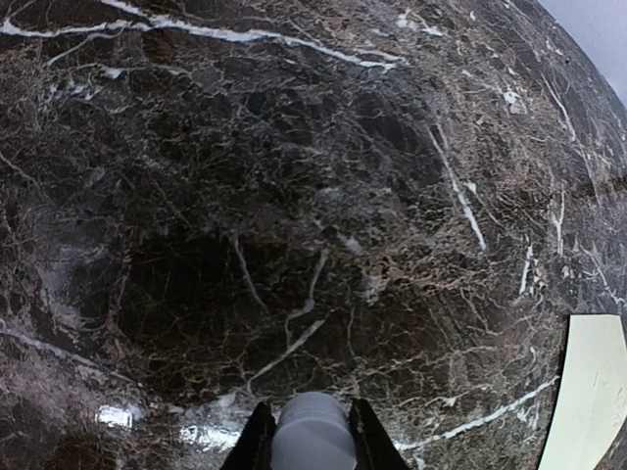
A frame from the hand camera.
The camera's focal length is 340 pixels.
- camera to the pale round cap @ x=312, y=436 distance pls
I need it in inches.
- Close to 3.0 inches.
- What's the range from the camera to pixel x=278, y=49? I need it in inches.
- I'd say 6.5 inches.
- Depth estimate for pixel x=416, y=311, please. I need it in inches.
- Depth: 7.0 inches.
